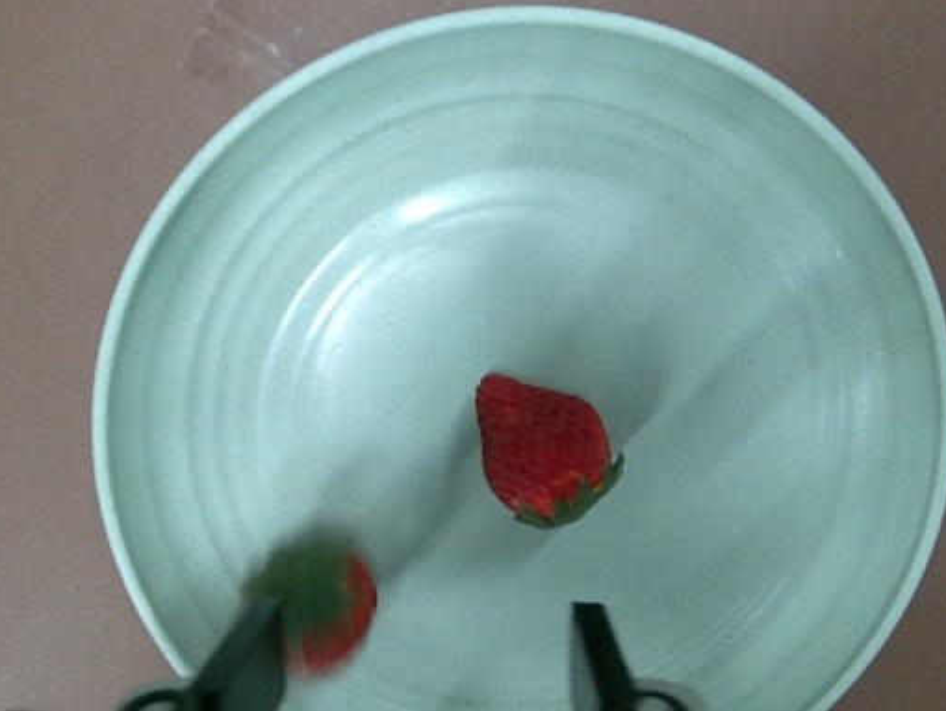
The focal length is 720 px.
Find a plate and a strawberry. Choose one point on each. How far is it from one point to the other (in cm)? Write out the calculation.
Plate: pixel (579, 201), depth ≈ 17.2 cm
Strawberry: pixel (546, 442), depth ≈ 16.5 cm
Gap in the image plane ≈ 5.8 cm
Depth gap = 17.2 − 16.5 = 0.7 cm
Straight-line distance = √(gap in the image plane² + depth gap²) = √(5.8² + 0.7²) = 5.8 cm
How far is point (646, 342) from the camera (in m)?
0.179
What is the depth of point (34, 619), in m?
0.198
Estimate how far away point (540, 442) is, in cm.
16.5
